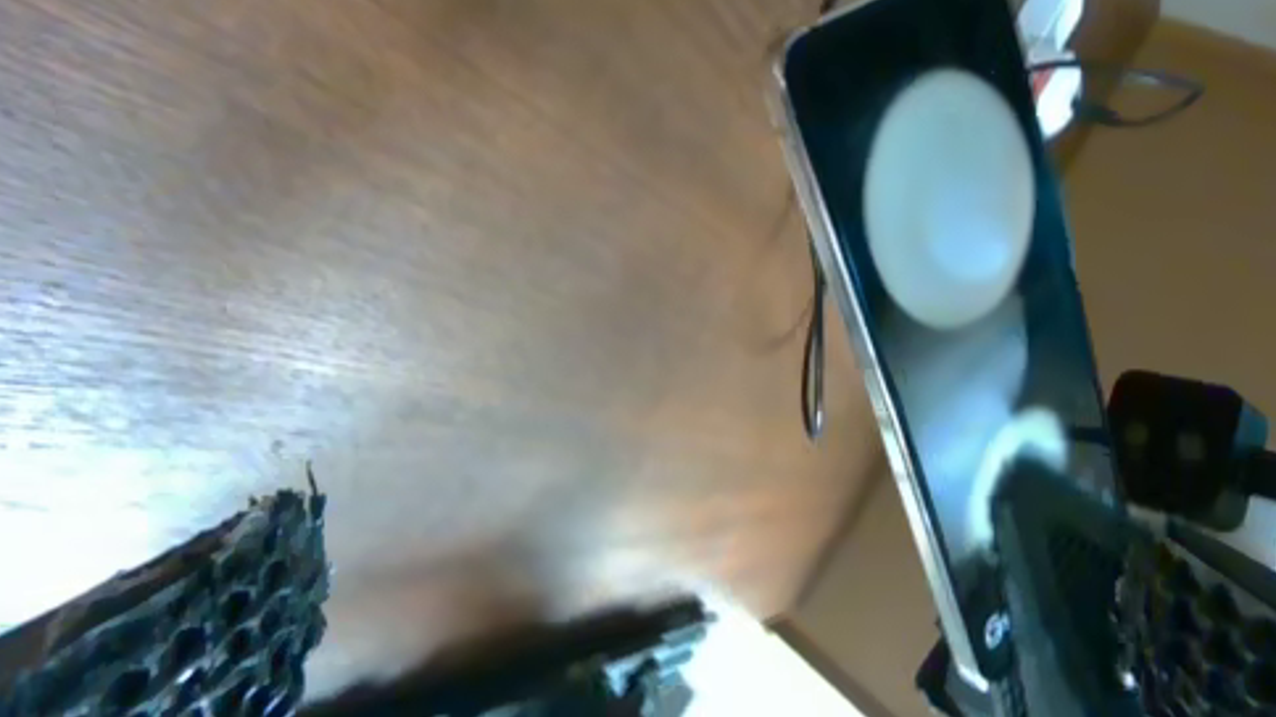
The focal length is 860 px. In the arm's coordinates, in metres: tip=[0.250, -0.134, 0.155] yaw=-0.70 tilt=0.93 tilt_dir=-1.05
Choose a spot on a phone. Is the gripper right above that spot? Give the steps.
Phone: at (905, 117)
Where the gripper would land: (83, 64)
Error right in the image ≈ 0.103 m
Error up in the image ≈ -0.009 m
Image right, in the arm's axes = (cos(yaw), sin(yaw)) = (cos(-0.70), sin(-0.70)) = (0.765, -0.644)
Image up, in the arm's axes = (-sin(yaw), cos(yaw)) = (0.644, 0.765)
Move = error right × image right + error up × image up = 0.103 × (0.765, -0.644) + (-0.009) × (0.644, 0.765) = (0.073, -0.073) m
New position = tip + move = (0.250, -0.134) + (0.073, -0.073) = (0.323, -0.207) m
Distance to move = √(0.073² + (-0.073)²) = 0.103 m
Lined up (within 0.02 m)? 0.103 ≥ 0.02, so no
